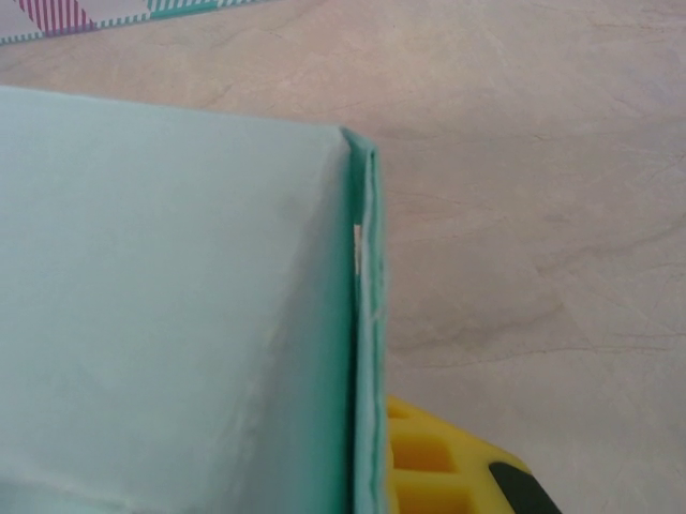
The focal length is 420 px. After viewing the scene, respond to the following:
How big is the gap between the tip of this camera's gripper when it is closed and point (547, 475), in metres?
0.141

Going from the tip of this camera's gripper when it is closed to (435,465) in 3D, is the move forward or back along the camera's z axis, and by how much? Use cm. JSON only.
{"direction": "back", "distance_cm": 2.2}

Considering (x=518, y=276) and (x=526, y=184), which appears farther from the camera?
(x=526, y=184)

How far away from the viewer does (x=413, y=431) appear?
0.072m

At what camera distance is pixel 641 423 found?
18.3 cm

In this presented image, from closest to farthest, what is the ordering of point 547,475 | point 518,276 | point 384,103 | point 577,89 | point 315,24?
point 547,475 < point 518,276 < point 577,89 < point 384,103 < point 315,24

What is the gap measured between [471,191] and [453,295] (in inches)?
2.75

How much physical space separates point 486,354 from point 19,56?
62.2 cm

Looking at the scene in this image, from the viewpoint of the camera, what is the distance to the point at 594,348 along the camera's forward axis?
0.202 meters

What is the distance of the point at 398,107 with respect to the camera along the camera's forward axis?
1.008ft

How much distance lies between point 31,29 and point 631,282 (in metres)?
0.715

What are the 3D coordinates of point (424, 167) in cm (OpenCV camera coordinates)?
(5.7, -6.0, 27.6)

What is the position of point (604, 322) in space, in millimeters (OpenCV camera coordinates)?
(131, 32, 206)

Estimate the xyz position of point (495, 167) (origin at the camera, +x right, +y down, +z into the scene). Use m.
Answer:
(0.099, -0.057, 0.262)

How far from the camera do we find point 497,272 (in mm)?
231

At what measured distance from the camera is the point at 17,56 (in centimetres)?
50.9

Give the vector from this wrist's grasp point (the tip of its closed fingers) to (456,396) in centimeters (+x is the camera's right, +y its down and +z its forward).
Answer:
(5.7, 3.3, 11.5)

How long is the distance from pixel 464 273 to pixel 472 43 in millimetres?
194

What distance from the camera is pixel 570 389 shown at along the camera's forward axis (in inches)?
7.72

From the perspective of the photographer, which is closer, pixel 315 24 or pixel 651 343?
pixel 651 343

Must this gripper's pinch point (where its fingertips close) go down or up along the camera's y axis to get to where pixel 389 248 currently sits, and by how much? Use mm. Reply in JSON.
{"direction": "up", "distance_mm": 41}

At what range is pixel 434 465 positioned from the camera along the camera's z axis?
71 millimetres

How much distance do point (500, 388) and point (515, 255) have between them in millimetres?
74

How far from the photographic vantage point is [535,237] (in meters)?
0.235

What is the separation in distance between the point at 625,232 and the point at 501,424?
0.402 ft

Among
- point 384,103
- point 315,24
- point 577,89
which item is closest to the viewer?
point 577,89
